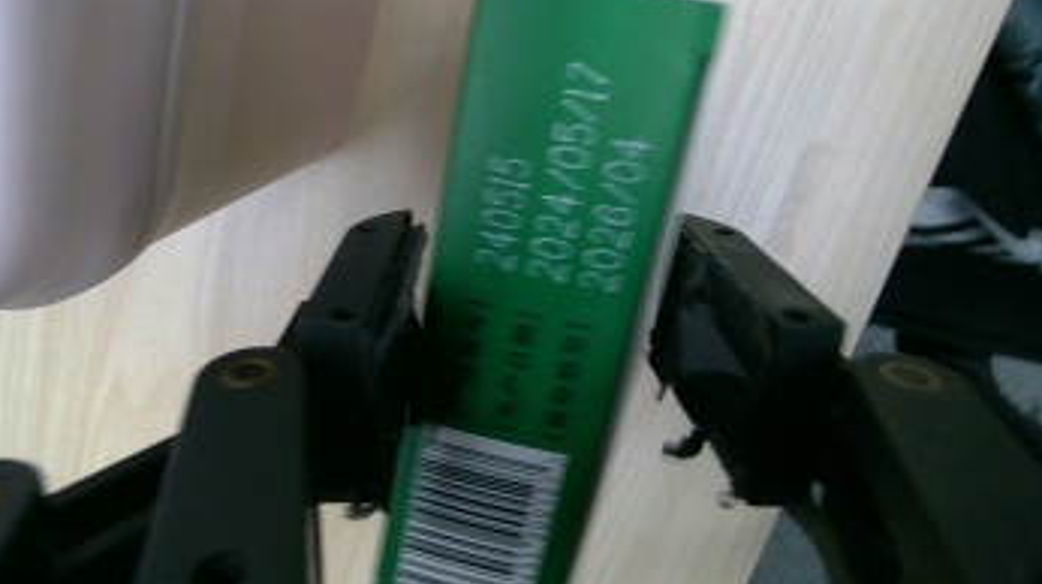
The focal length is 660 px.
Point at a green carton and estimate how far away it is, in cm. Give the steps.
Location: (567, 188)
Endpoints: (431, 273), (639, 311)
Size in the image = sqrt((639 - 431)^2 + (311 - 273)^2) = 211 px
Real size ≈ 2.7 cm
Distance = focal length * real size / size in the image = 660 * 2.7 / 211 = 8.4 cm
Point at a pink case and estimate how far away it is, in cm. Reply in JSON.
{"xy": [7, 82], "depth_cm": 7.5}
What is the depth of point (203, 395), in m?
0.065
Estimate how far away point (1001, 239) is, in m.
0.286
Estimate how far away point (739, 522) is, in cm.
24.9
